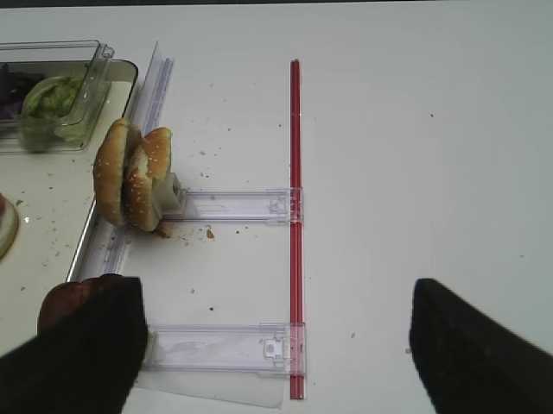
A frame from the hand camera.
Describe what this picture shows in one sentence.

A white table seen from above, with food items and clear plastic pieces on the left and dark gripper fingers at the bottom edge.

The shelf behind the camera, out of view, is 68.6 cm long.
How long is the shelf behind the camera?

68.6 cm

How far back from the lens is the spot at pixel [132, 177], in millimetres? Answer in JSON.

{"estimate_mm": 334}

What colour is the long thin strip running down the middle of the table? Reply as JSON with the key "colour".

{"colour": "red"}

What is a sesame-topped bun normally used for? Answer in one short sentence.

It is normally used to hold the filling of a burger or sandwich.

